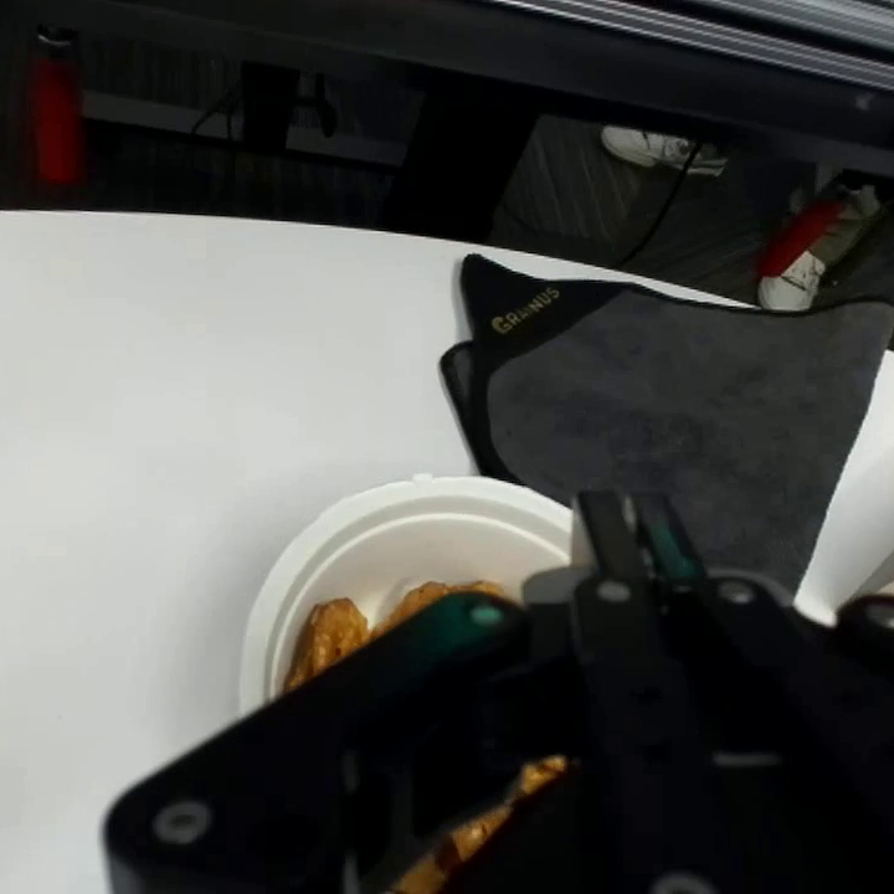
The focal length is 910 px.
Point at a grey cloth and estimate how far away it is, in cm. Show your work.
Position in the image: (695, 401)
Opposite edges: (528, 347), (849, 451)
Size in the image = √((849 − 528)² + (451 − 347)²) = 337 px
True size ≈ 17.4 cm
Distance from the camera = focal length × true size / size in the image = 910 × 17.4 / 337 = 47.0 cm
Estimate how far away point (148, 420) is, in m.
0.364
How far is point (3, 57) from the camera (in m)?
1.496
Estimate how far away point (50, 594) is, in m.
0.316
